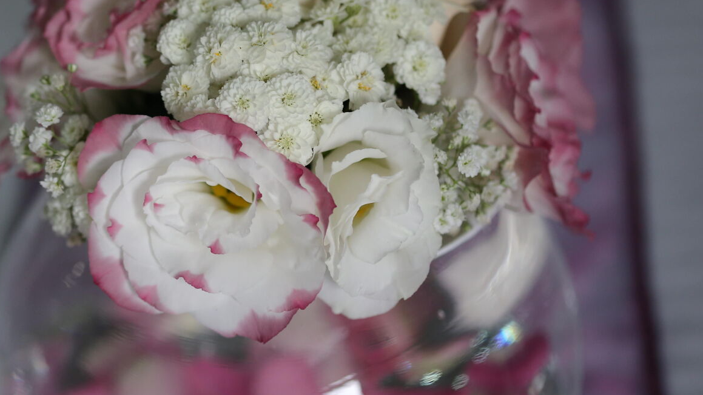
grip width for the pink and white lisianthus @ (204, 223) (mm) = 63
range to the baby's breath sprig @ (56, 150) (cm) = 29
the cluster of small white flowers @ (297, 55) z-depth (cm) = 27
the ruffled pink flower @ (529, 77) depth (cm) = 28
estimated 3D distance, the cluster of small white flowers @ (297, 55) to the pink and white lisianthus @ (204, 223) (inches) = 2
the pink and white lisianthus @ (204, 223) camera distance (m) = 0.27
